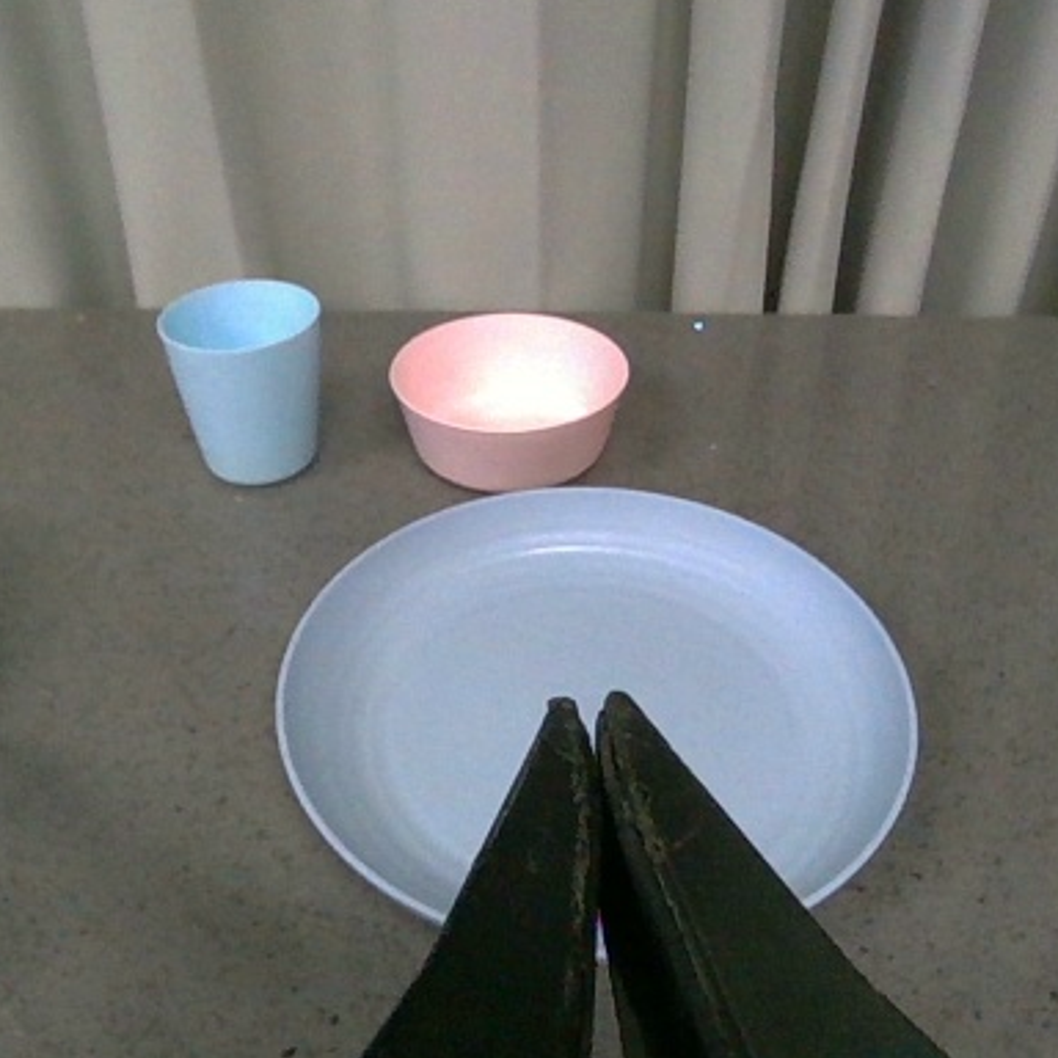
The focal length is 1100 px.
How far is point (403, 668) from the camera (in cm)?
42.9
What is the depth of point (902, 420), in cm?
59.9
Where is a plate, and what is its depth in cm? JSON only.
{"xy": [513, 602], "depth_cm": 46.1}
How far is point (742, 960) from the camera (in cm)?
6.7
